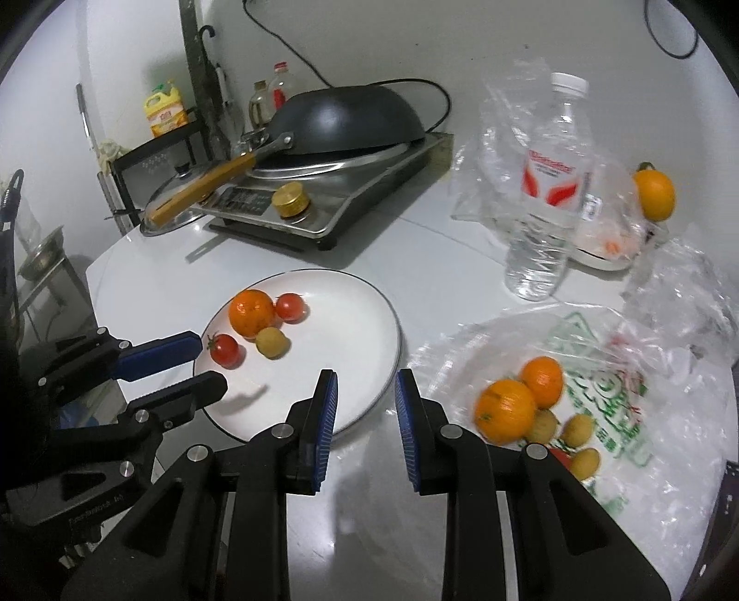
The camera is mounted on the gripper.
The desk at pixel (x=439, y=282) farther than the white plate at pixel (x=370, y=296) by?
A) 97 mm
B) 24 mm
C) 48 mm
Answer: C)
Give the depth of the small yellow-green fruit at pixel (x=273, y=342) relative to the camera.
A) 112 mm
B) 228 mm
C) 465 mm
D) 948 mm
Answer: B)
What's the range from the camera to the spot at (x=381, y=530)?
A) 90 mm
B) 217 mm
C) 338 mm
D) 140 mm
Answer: D)
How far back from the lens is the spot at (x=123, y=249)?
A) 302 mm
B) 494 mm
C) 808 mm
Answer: B)
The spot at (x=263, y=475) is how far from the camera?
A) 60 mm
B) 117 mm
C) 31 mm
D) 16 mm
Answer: A)
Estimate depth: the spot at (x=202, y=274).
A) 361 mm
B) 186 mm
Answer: A)
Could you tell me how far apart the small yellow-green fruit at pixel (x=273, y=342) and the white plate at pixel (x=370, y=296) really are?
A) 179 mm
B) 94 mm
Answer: B)
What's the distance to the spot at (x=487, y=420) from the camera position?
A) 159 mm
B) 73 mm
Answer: A)
